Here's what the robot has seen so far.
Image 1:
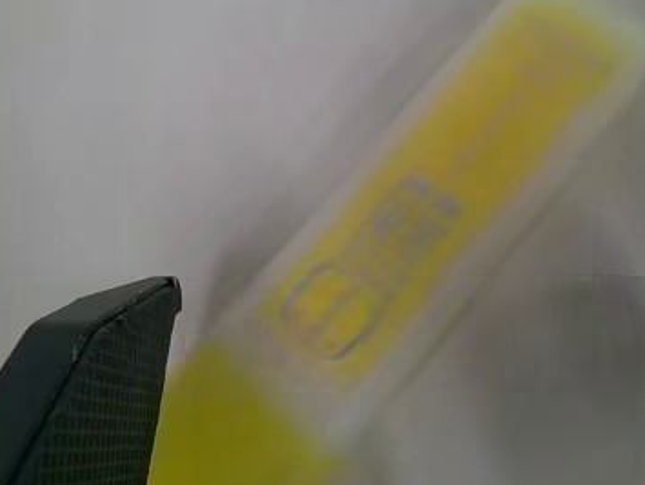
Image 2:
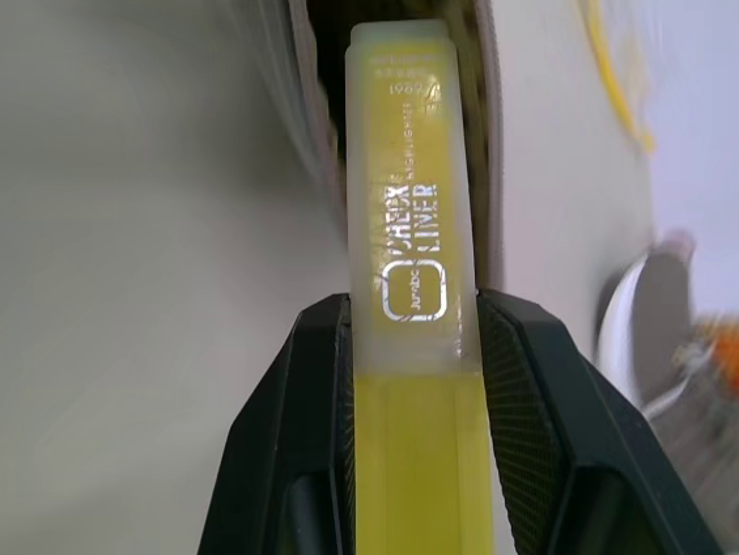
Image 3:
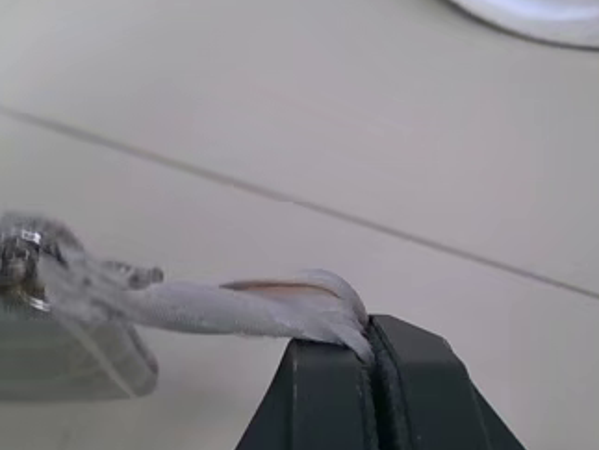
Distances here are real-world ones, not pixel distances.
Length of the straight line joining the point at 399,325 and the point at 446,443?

About 0.9 in.

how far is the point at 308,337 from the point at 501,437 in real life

About 1.0 in.

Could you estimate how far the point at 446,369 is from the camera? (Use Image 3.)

About 3.0 in.

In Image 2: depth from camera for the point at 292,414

About 2.5 in.

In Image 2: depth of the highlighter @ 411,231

About 3.9 in.

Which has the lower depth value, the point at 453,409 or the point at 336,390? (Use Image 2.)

The point at 336,390.

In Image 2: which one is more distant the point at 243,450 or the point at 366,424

The point at 366,424.

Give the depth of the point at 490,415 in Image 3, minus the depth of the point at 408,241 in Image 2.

-1.1 in.

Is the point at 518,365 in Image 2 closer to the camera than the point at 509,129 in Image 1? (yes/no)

Yes.

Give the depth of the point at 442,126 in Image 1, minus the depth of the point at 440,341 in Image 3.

1.0 in.

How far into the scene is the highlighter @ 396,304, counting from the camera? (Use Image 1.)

About 4.0 in.

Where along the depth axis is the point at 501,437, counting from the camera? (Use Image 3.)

About 2.7 in.

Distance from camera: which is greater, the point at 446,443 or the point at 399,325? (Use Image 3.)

The point at 399,325.

